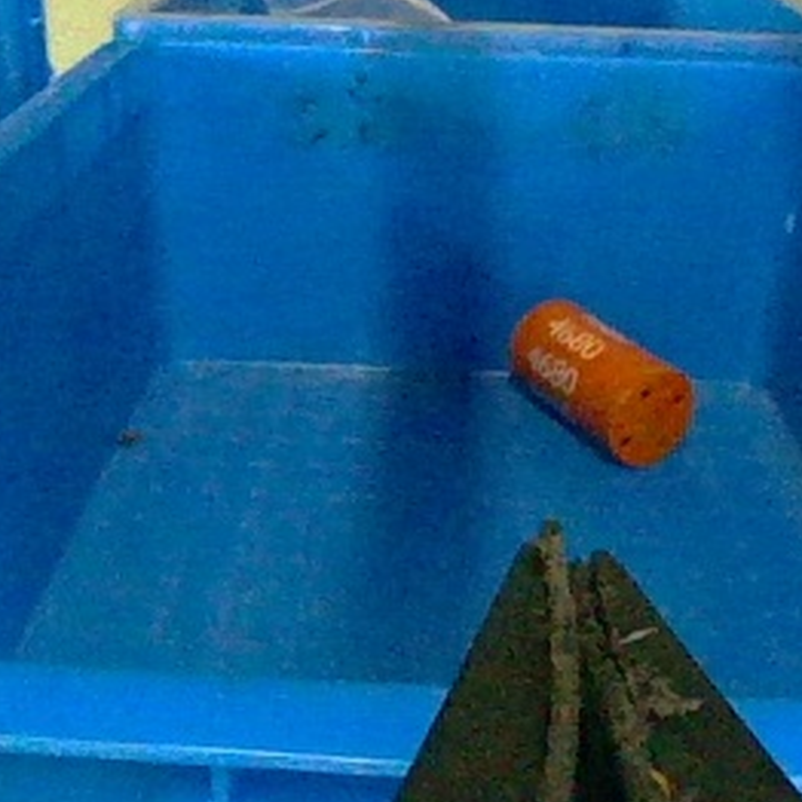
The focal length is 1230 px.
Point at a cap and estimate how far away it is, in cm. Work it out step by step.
Pixel: (604, 384)
Endpoints: (514, 330), (684, 438)
Span in the image = sqrt((684 - 514)**2 + (438 - 330)**2) = 201 px
True span ~ 8.9 cm
Depth = focal length * true span / span in the image = 1230 * 8.9 / 201 = 54.5 cm
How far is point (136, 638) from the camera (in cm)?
41.5
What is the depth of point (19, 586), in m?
0.401
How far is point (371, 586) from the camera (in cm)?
44.6
